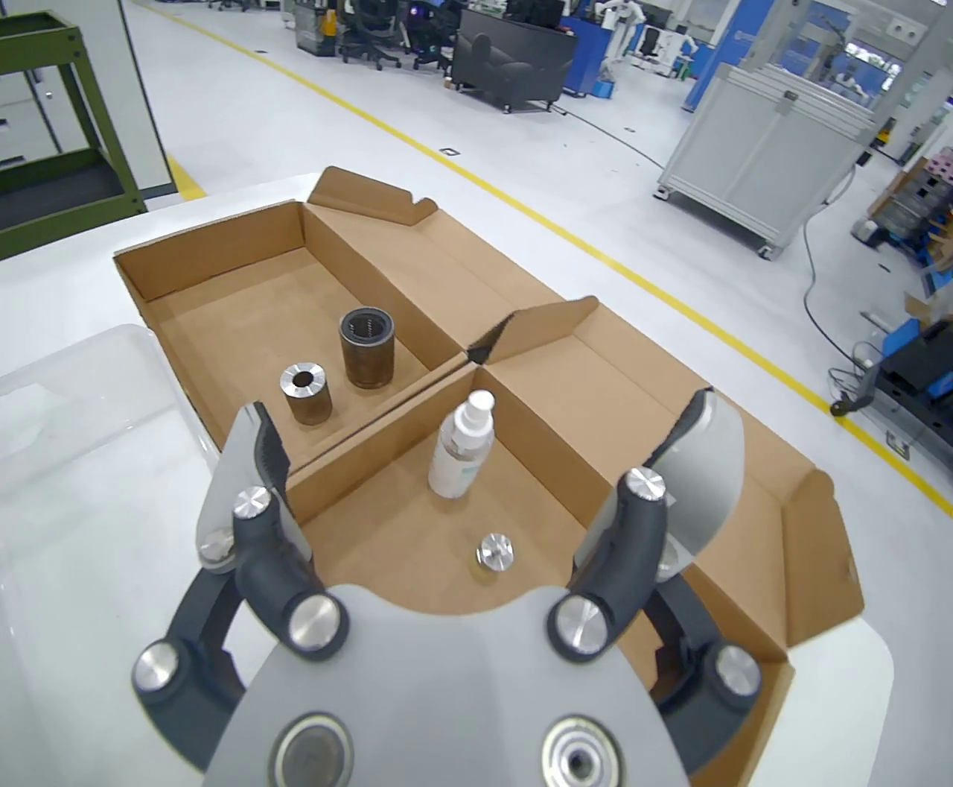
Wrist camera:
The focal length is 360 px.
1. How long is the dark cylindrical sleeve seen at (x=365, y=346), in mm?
84 mm.
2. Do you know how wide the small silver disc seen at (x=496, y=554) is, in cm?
2.7 cm.
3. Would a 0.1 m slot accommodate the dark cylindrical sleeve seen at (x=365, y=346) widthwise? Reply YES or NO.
YES.
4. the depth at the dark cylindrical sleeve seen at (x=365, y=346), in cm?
32.3 cm.
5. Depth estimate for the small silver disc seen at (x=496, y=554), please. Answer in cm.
25.6 cm.
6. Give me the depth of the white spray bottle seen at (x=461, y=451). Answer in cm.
25.0 cm.
